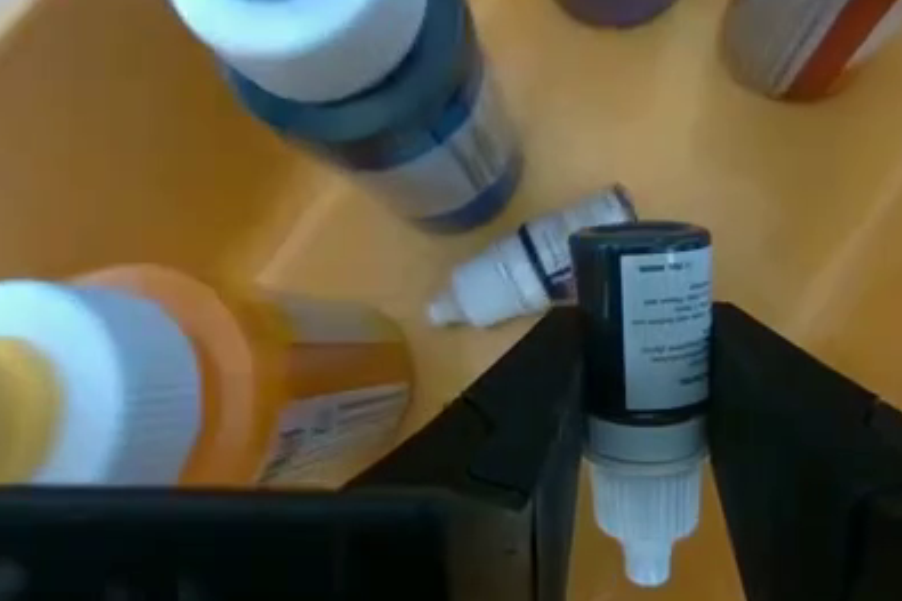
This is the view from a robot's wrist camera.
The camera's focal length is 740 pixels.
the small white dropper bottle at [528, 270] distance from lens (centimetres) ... 15.0
